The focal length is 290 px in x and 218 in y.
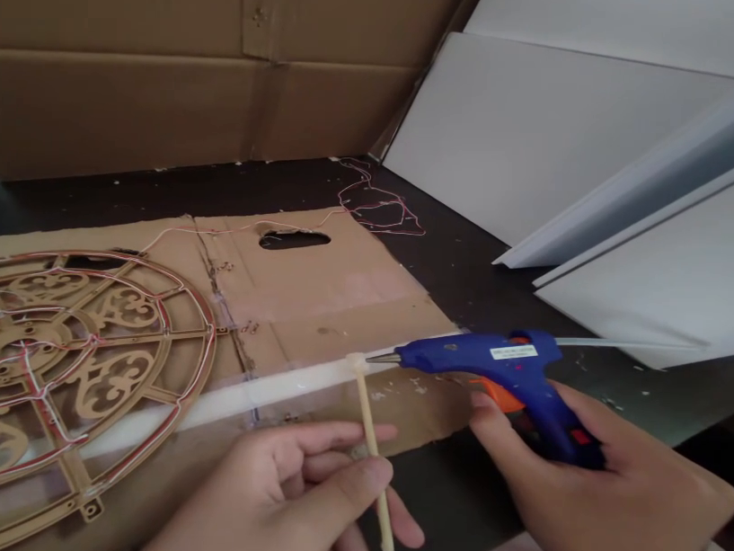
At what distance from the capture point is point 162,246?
0.25 m

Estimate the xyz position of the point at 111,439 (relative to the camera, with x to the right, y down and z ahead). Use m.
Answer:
(-0.149, 0.131, 0.131)

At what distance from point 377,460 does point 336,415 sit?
0.05 m

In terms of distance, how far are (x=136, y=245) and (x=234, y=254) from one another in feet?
0.33

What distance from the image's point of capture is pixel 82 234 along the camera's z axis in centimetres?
23.5

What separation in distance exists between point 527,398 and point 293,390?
0.497 ft

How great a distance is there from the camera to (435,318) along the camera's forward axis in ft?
0.99

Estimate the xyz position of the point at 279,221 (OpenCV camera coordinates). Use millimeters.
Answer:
(-108, -90, 347)

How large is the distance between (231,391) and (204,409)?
0.02 m

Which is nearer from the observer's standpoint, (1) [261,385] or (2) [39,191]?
(1) [261,385]

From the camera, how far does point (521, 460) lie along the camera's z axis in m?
0.19

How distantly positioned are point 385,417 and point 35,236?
39.2cm

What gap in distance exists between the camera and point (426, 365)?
207 millimetres

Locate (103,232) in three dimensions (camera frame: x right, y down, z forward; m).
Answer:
(-0.277, -0.064, 0.247)

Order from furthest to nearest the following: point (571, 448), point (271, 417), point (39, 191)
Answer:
1. point (39, 191)
2. point (571, 448)
3. point (271, 417)

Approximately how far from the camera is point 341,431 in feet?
0.53

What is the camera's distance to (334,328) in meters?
0.25

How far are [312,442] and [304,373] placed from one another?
6.5cm

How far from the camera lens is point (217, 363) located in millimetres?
190

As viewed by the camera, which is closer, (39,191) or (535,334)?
(535,334)

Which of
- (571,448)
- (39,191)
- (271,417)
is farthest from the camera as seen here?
(39,191)

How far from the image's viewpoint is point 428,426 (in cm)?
21.4

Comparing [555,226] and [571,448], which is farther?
[555,226]
